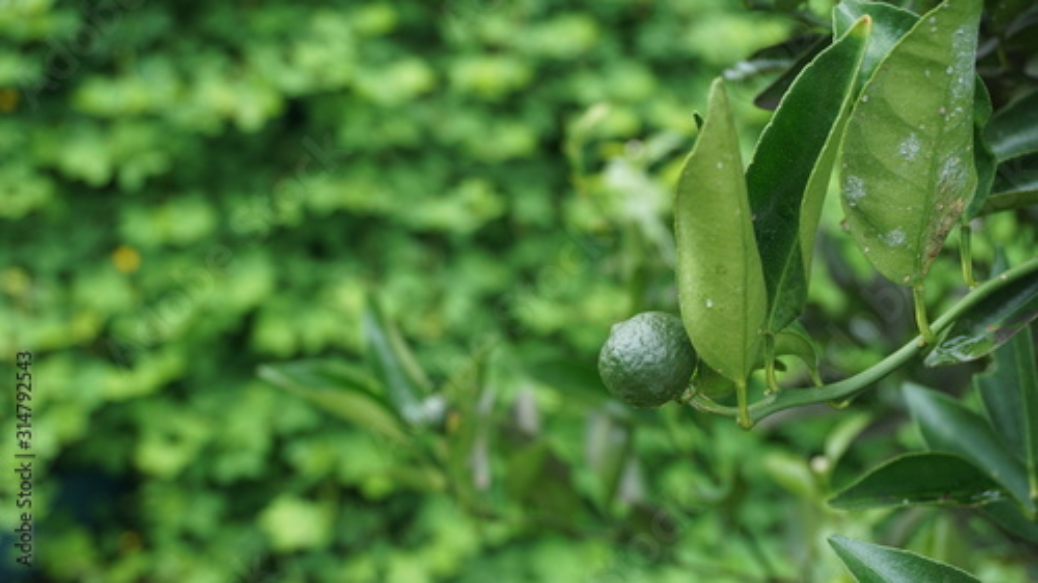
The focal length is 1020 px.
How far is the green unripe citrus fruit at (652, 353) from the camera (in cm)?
27.6
